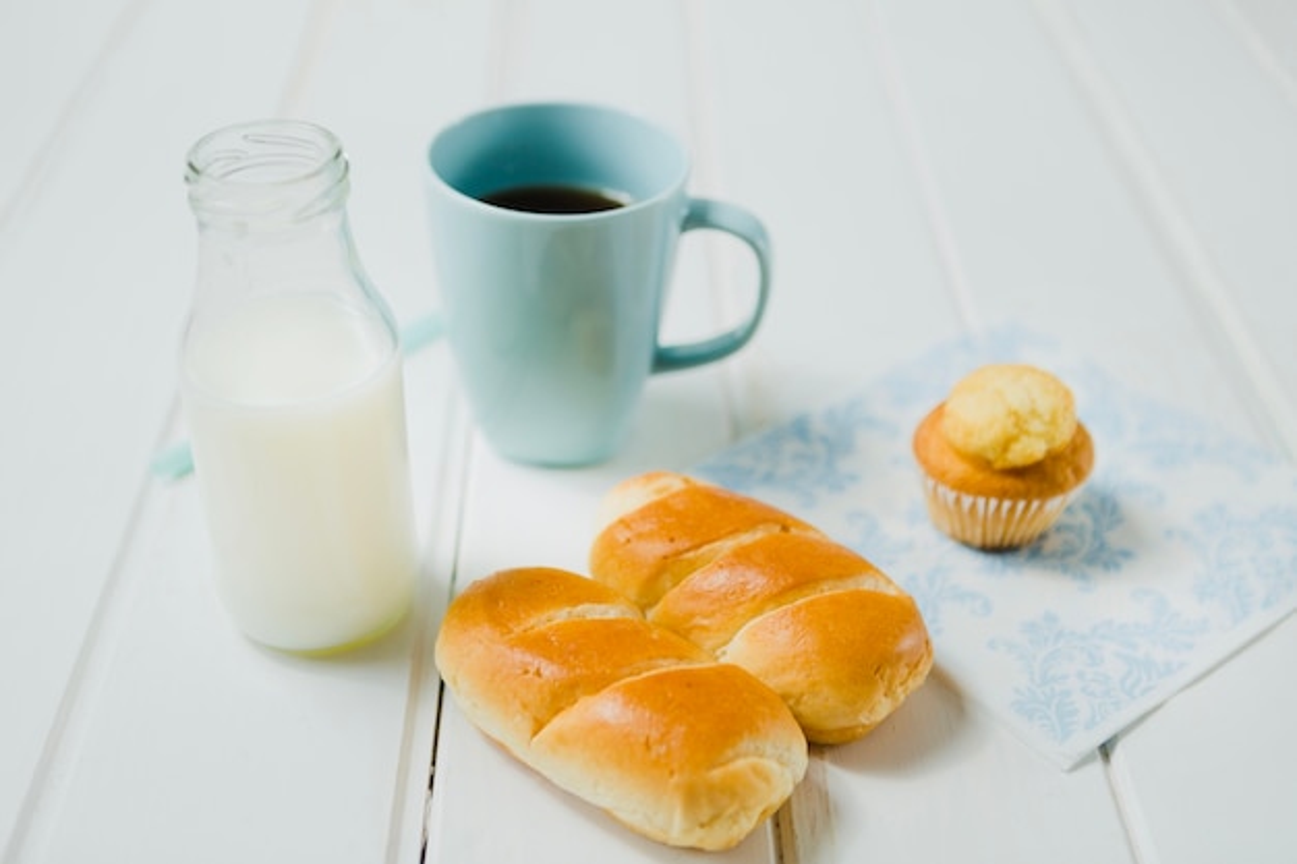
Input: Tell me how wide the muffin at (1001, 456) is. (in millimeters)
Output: About 54 millimeters, judging by the image.
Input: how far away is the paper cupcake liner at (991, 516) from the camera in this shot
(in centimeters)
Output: Depth: 60.5 centimeters.
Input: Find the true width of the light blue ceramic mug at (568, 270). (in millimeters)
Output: Best guess: 99 millimeters.
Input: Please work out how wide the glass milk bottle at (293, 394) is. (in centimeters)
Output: I'd say 5.7 centimeters.
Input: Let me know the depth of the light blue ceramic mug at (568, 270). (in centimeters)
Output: 60.3 centimeters from the camera.
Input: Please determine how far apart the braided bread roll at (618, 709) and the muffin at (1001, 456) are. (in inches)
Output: The distance is about 5.8 inches.
